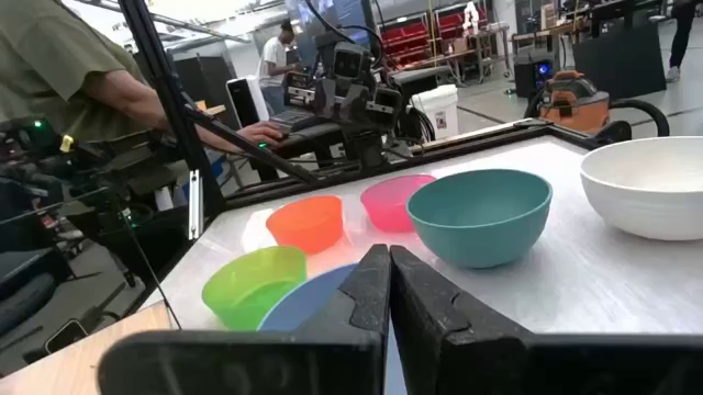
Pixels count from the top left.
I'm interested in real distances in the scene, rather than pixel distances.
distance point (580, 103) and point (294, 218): about 8.2 ft
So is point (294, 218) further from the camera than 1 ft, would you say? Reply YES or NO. YES
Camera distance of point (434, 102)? about 10.5 ft
